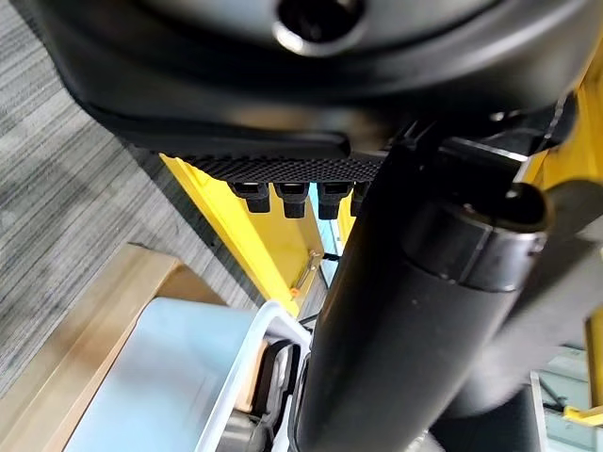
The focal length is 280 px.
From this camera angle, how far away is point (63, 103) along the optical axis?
594mm

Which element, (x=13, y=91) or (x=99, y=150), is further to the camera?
(x=99, y=150)

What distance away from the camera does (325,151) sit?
6.2cm

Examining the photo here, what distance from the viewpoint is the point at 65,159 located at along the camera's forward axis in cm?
61.6

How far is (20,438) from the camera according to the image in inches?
20.89

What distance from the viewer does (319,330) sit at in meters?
0.08

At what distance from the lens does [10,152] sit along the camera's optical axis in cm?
53.2

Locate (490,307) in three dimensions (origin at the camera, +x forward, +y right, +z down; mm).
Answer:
(56, 34, 13)

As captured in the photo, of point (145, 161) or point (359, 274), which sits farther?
point (145, 161)

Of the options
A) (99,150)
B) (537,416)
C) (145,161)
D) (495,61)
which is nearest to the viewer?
(495,61)

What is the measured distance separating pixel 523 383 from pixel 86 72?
18.0cm

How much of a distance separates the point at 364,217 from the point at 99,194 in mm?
835

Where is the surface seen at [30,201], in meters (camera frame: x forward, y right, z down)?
(0.576, -0.585, -0.080)

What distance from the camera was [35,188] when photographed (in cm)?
57.8

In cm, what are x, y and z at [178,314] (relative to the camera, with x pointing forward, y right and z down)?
(60.7, -29.3, 15.8)

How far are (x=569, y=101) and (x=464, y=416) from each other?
13.9cm

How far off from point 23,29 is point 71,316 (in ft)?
1.97

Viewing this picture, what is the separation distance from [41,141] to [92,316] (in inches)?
15.35

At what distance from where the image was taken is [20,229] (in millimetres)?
569

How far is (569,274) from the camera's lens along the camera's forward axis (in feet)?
0.52

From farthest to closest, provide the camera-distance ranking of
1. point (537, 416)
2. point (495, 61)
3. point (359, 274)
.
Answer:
point (537, 416) > point (359, 274) > point (495, 61)

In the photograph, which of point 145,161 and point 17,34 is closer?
point 17,34

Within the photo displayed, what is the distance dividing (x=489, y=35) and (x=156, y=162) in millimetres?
924
